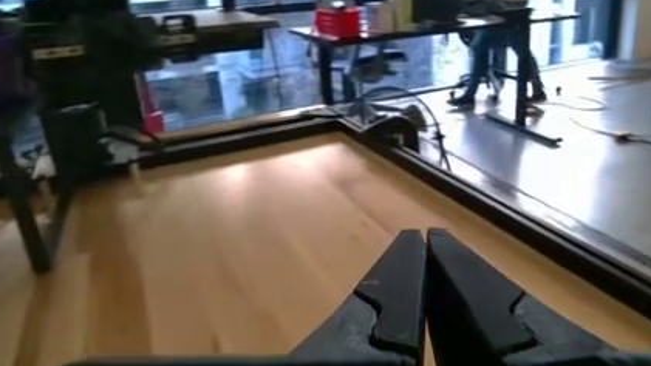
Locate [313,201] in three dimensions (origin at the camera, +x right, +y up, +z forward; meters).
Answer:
(-0.012, -0.021, 0.576)

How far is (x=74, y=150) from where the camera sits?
683 millimetres

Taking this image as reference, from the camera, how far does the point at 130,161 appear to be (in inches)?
28.04

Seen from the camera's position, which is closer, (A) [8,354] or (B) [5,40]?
(A) [8,354]

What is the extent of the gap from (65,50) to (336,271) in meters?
0.351

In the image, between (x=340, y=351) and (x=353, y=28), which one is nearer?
(x=340, y=351)

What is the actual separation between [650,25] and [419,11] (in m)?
3.447

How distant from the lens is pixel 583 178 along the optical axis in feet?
8.408

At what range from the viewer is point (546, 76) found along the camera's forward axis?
4.545 m

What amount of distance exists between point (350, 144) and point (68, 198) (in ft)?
1.225

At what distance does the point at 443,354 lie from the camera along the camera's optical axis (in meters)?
0.086

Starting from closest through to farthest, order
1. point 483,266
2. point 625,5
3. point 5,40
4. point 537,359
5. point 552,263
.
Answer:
point 537,359 → point 483,266 → point 552,263 → point 5,40 → point 625,5

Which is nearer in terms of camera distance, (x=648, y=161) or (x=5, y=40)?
(x=5, y=40)

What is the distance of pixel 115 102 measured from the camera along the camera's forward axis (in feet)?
2.379

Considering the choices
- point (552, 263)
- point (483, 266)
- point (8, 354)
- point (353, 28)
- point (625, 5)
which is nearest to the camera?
point (483, 266)

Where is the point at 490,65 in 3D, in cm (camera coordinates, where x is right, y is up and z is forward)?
(139.7, 99.0, 405.3)

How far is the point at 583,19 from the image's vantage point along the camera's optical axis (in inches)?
183.32

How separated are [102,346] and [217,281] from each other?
98mm

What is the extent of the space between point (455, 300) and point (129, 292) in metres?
0.416

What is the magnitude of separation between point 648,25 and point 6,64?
5585 mm

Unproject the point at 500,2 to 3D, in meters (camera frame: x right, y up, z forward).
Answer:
(1.115, 1.154, 3.042)

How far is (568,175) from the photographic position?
262.1 centimetres

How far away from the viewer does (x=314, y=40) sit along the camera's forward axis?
2.484 metres
